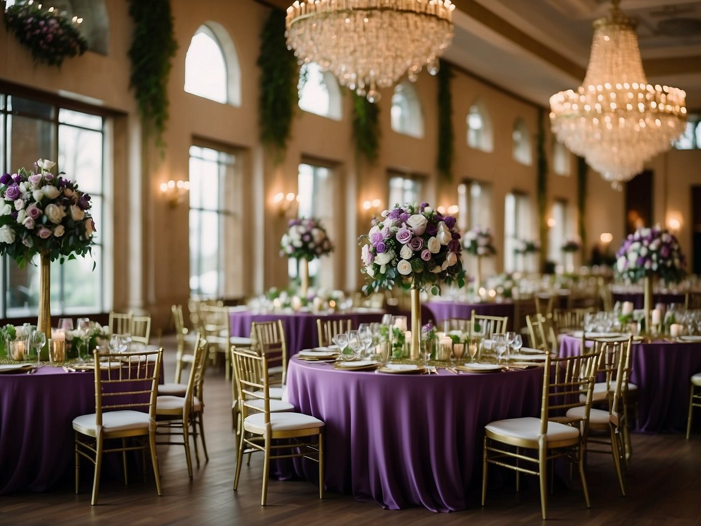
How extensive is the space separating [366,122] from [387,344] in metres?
10.8

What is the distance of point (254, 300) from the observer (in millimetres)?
10973

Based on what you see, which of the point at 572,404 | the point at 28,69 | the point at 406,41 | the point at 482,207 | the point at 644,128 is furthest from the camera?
the point at 482,207

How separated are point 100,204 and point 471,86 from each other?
1122cm

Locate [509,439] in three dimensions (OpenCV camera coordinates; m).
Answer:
(0.94, 1.04, 4.74)

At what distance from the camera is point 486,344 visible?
18.8 feet

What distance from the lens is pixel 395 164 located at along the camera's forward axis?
17.0 meters

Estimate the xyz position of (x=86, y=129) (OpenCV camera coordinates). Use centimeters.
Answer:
(-362, -183, 1104)

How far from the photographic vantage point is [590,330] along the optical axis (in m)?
8.03

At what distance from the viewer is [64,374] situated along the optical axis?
514 centimetres

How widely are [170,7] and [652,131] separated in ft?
23.5

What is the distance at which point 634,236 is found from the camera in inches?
335

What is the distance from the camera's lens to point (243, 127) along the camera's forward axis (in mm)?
13308

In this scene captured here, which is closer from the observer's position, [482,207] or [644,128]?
[644,128]

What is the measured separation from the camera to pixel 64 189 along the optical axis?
18.9 feet

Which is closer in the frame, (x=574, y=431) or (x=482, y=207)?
(x=574, y=431)

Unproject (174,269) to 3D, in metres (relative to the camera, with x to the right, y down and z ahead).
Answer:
(-2.67, 0.10, 12.20)

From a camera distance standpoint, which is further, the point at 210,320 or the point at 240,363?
the point at 210,320

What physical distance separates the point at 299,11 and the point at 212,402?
411 cm

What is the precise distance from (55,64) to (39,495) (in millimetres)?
6524

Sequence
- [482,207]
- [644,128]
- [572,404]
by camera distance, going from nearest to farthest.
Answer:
[572,404]
[644,128]
[482,207]

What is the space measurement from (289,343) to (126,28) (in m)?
5.04

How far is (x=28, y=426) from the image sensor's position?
5046 mm
